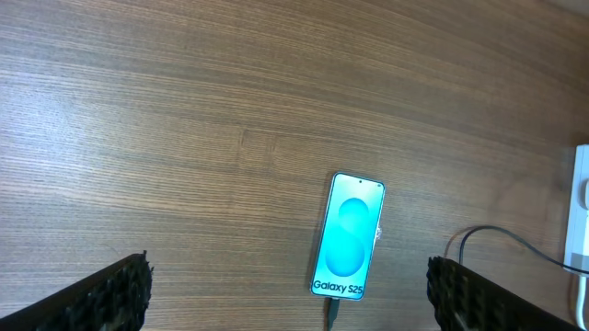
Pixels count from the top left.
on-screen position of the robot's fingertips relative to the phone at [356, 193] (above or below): below
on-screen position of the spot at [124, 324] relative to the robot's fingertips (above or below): below
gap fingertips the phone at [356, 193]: 27.6 centimetres
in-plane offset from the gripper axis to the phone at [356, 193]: right: 7.4 centimetres, down: 11.6 centimetres
